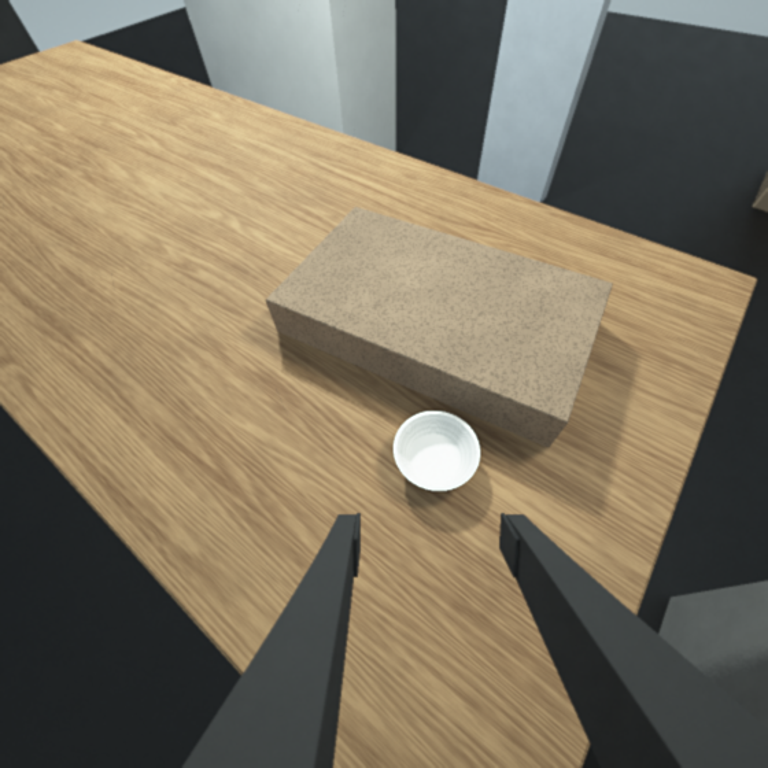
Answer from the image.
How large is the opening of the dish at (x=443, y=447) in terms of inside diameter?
5.6cm

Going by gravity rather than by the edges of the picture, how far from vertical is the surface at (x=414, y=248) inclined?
90°

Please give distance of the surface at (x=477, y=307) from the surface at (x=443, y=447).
11.7cm

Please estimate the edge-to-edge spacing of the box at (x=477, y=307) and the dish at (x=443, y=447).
1.6cm

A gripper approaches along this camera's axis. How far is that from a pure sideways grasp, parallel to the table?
57°

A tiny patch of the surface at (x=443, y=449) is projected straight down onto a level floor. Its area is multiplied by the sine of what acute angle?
90°

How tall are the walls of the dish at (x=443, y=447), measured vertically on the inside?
1.5cm

